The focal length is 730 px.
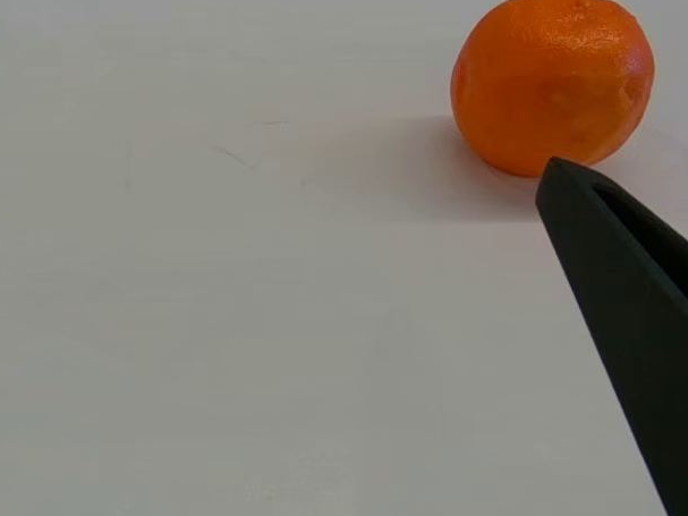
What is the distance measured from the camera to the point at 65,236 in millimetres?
279

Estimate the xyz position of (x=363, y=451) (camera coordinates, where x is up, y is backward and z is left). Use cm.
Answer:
(-5.9, -23.0, -0.5)

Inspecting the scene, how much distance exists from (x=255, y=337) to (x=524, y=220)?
0.418 feet

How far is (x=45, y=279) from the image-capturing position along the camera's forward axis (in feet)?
0.858

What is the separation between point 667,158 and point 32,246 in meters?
0.283

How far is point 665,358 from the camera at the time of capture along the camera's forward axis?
0.095 metres

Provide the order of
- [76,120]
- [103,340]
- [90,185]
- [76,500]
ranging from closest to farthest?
[76,500] → [103,340] → [90,185] → [76,120]

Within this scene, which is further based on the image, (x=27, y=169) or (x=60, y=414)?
(x=27, y=169)

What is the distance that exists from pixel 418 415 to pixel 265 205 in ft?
0.362

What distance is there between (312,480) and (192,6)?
1.034 ft

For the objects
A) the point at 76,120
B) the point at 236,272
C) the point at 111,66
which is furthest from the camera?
the point at 111,66

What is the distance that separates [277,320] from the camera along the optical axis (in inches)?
10.32

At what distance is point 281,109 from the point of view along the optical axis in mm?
357

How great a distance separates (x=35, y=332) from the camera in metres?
0.244

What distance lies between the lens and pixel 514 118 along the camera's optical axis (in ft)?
0.983

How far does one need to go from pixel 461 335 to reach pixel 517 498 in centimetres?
6.0

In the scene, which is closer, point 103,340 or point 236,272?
point 103,340

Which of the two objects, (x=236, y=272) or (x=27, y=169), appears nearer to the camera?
(x=236, y=272)

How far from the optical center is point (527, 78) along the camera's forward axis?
11.42 inches

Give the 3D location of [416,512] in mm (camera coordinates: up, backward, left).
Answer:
(-72, -219, -19)

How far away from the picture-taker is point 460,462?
23.2 cm

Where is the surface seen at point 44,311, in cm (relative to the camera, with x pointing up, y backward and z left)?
(-2.0, -25.1, 10.8)

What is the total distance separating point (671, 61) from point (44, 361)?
36.4 cm
